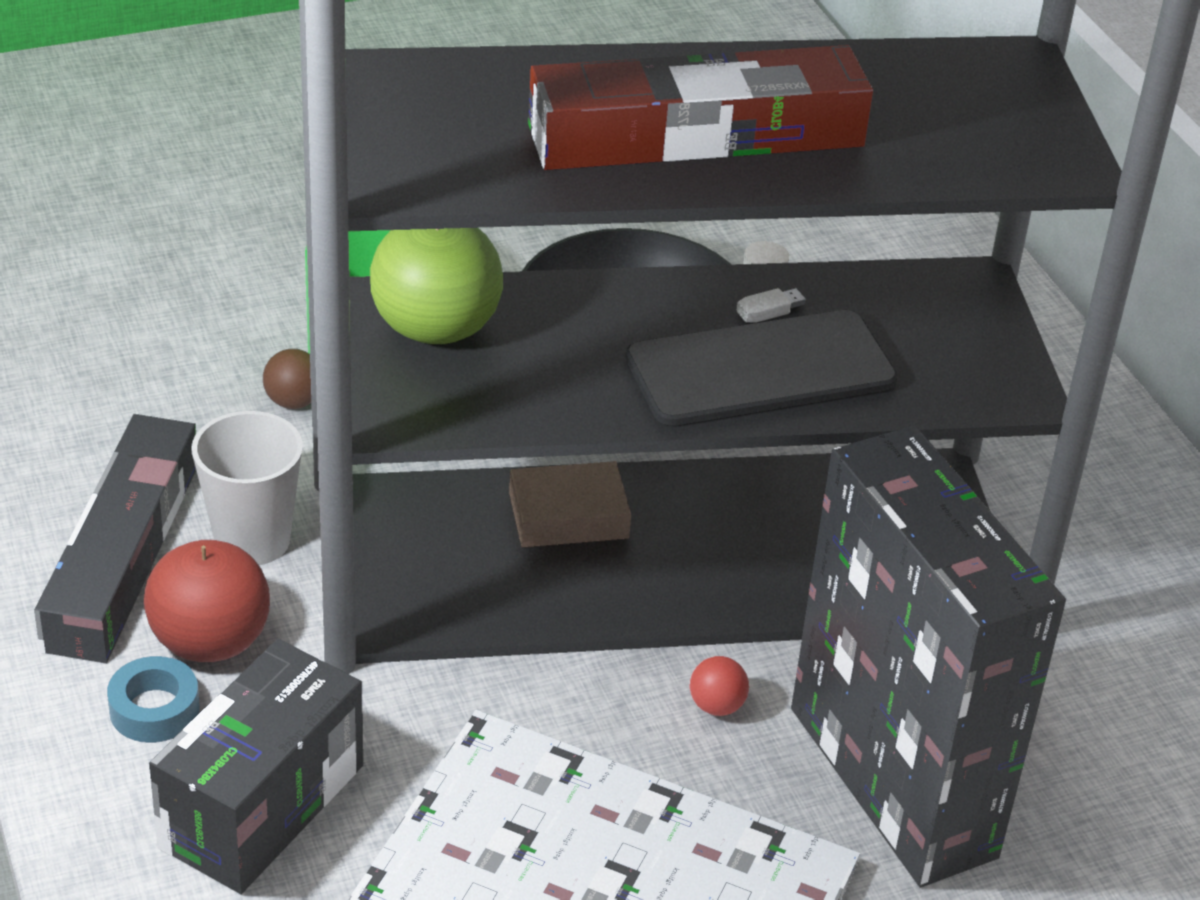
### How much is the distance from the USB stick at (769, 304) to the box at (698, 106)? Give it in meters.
Measured in 3D, the distance from the USB stick at (769, 304) to the box at (698, 106) is 0.22 m.

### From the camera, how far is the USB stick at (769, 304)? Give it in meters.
The picture puts the USB stick at (769, 304) at a depth of 1.49 m.

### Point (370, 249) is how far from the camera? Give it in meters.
The range from the camera to point (370, 249) is 1.71 m.

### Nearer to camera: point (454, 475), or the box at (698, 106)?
Looking at point (454, 475) and the box at (698, 106), what sits nearer the lens is the box at (698, 106).

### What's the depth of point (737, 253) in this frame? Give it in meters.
The distance from the camera to point (737, 253) is 1.84 m.

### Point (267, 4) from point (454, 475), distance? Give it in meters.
The distance from point (267, 4) to point (454, 475) is 0.63 m.

